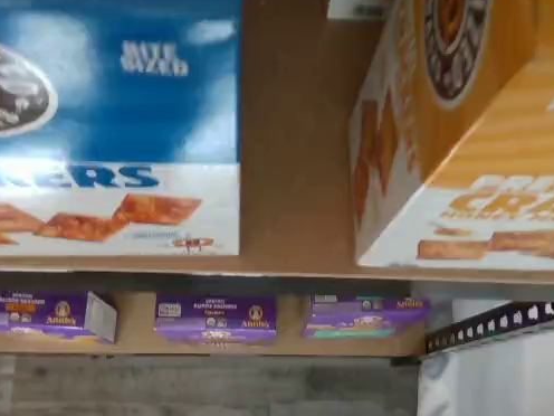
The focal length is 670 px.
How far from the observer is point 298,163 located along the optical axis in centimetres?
33.8

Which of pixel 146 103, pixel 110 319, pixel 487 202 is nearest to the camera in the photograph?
pixel 146 103

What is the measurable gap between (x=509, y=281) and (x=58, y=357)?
0.832 meters

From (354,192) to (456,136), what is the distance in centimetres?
15.6

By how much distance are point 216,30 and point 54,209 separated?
0.443 ft

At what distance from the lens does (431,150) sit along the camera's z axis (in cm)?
18.7

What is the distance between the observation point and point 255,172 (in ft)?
1.102

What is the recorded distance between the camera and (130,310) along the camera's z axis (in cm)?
95.6

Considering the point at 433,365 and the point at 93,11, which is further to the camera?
the point at 433,365

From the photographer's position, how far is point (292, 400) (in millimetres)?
1002

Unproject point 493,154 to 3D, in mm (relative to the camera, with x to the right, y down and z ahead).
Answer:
(55, -14, 172)

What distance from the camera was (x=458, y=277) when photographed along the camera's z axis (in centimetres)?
32.1

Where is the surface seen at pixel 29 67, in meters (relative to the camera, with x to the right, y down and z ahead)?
(-0.052, -0.030, 0.145)

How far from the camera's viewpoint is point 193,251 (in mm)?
310

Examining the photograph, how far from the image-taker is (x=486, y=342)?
729 millimetres

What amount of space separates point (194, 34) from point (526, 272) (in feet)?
0.792

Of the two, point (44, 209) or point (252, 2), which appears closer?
point (44, 209)

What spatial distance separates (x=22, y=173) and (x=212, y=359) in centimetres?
84.4

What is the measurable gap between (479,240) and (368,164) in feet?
0.185

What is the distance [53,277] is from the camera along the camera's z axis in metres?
0.351

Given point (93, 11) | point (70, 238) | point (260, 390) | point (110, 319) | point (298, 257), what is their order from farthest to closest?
point (260, 390) > point (110, 319) > point (298, 257) > point (70, 238) > point (93, 11)

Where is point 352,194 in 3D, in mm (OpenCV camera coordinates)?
(37, -7, 329)

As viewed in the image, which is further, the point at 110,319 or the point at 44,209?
the point at 110,319
